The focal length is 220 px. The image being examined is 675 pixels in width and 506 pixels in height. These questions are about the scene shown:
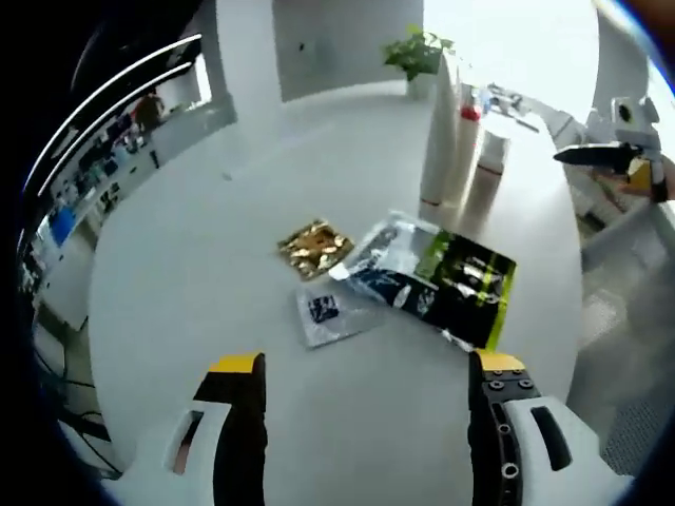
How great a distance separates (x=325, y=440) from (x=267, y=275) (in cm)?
16.0

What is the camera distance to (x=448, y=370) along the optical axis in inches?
5.71

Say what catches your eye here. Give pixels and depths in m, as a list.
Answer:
- gold sachet (312, 247): 0.229 m
- small grey sachet (332, 313): 0.181 m
- black-and-green foil pouch (448, 283): 0.188 m

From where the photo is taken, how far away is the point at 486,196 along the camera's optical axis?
0.628 ft

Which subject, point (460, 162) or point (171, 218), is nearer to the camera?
point (460, 162)

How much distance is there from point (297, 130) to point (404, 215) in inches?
16.83

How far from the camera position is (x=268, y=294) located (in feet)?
0.65

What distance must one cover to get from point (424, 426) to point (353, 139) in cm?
47.4

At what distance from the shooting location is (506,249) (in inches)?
8.50

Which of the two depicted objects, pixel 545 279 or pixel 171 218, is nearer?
pixel 545 279

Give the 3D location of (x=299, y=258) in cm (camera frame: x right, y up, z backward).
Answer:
(-6.0, 0.0, -22.1)

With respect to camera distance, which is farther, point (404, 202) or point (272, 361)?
point (404, 202)

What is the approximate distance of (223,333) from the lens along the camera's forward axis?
171 millimetres

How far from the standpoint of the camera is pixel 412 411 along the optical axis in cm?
12.9

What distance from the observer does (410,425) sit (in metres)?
0.12

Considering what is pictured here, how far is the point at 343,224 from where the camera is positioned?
9.89 inches

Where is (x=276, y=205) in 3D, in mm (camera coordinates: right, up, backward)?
(-111, 73, -284)

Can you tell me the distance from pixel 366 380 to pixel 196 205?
1.266 feet
